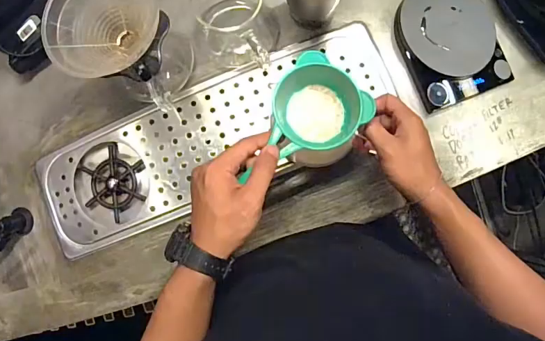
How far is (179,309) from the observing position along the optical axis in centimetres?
38.5

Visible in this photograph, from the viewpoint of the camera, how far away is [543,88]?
0.551m

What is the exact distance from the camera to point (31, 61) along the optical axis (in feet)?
1.759

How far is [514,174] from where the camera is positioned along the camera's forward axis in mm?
1321

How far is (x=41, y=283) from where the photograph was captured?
575mm

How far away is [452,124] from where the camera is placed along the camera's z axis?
1.825 feet

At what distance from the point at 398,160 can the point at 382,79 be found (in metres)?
0.181

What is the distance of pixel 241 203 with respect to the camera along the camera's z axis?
0.381 metres

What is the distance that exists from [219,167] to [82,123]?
0.988 feet

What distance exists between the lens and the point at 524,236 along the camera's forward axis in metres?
1.390

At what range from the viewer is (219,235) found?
38.6 cm

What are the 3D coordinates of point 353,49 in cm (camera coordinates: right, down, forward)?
(11.2, -16.6, 56.9)

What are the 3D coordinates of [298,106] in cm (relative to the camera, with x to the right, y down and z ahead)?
(2.9, -7.1, 47.2)

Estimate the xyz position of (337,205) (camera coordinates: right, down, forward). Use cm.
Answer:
(8.6, 4.7, 56.1)
